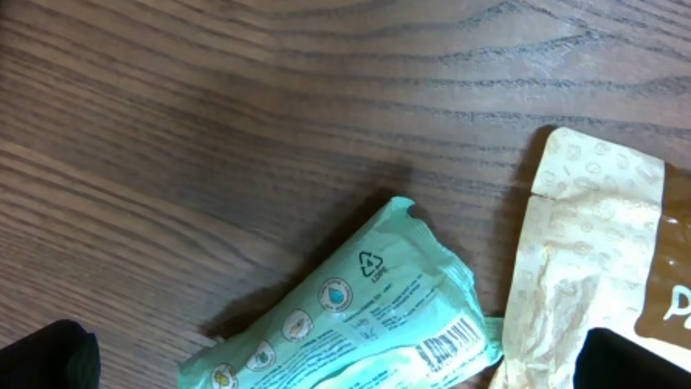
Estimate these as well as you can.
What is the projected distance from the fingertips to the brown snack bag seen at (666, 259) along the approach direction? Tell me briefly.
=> 0.072 m.
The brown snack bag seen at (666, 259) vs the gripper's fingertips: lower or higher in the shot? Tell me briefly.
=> The brown snack bag seen at (666, 259) is higher in the shot.
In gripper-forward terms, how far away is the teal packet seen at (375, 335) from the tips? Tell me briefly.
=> Approx. 0.077 m.
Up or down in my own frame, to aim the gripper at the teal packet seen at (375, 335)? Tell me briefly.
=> Go down.
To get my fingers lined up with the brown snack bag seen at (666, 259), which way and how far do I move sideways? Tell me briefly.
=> Looks like 0.117 m right.
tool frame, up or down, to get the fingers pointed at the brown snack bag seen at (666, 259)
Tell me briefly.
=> Shift down.
